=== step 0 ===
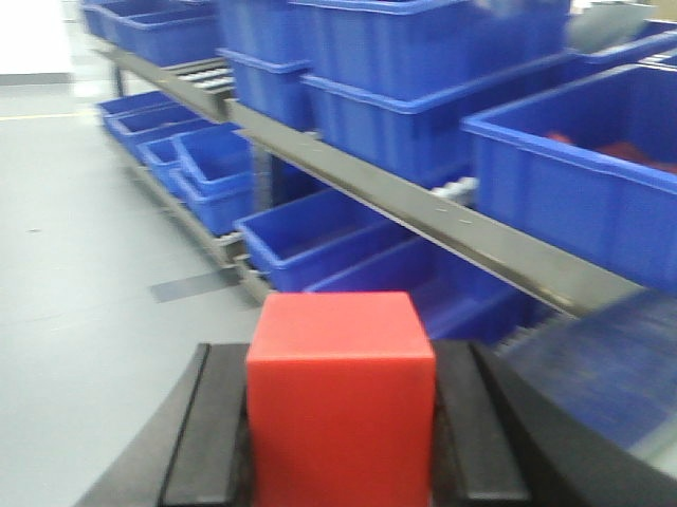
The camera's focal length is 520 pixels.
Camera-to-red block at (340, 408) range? Roughly 0.092 m.
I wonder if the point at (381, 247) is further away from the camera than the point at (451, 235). Yes.
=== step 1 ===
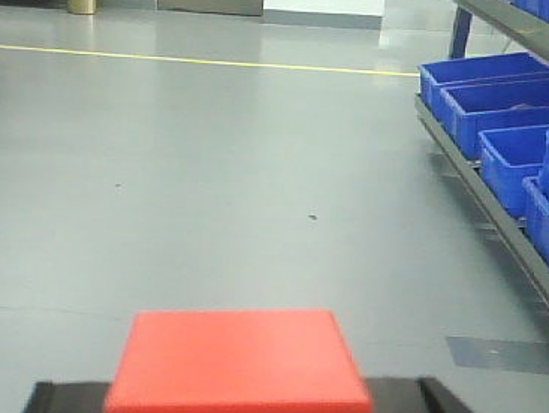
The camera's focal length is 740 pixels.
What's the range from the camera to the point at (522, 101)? The camera is 2.775 m from the point at (522, 101).
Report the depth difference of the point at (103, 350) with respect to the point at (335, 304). Around -0.279 m, I think.
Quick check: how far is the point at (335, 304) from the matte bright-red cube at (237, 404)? Estimated: 1.949 m.
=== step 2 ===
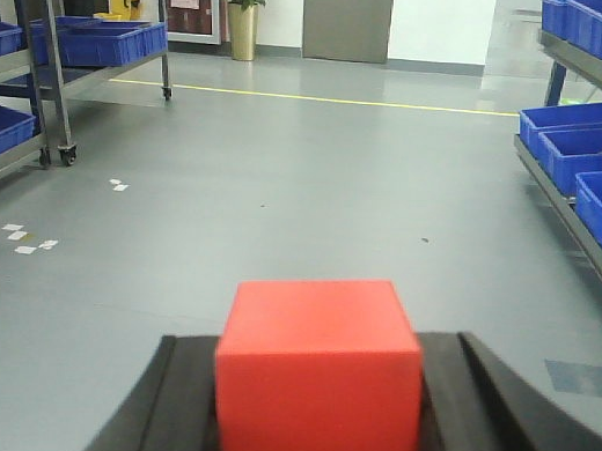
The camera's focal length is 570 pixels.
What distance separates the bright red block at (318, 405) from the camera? Somewhere near 0.090 m.
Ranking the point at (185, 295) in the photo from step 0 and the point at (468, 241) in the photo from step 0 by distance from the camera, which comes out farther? The point at (185, 295) in the photo from step 0 is more distant.
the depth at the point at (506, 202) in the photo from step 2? 2.650 m, roughly.
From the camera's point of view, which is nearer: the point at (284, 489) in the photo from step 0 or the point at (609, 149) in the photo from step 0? I'd say the point at (284, 489) in the photo from step 0.
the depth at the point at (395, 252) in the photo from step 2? It's roughly 2.173 m from the lens.
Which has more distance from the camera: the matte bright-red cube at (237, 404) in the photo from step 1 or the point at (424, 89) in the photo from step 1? I'd go with the point at (424, 89) in the photo from step 1.
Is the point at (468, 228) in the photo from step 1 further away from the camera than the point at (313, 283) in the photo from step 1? Yes.
